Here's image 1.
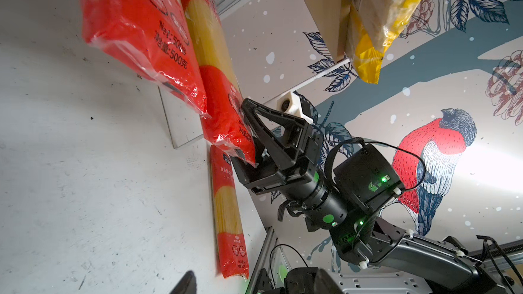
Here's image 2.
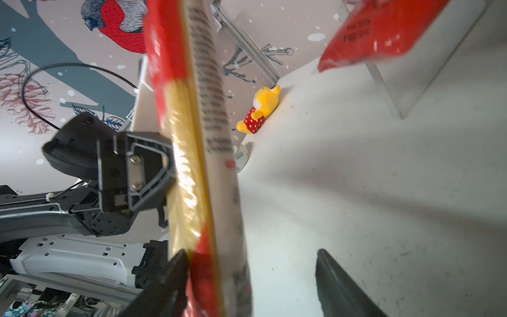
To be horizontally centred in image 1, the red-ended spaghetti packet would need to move right.
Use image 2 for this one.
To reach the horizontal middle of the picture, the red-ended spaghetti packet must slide left.
